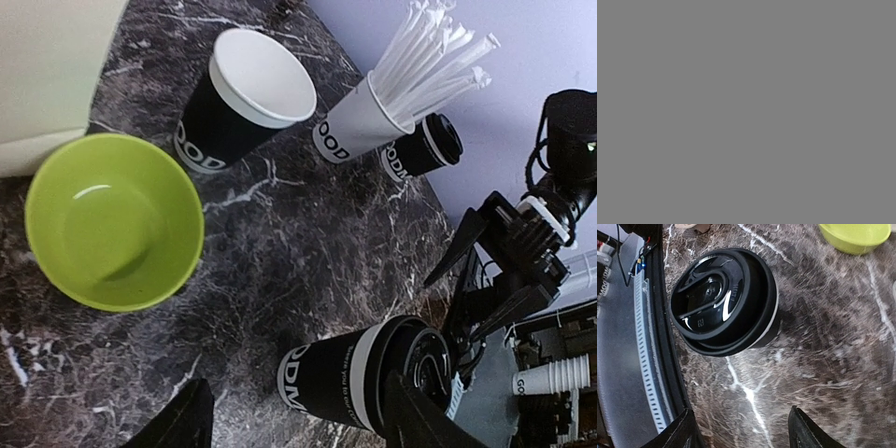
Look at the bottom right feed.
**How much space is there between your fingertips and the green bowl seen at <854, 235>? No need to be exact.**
28 cm

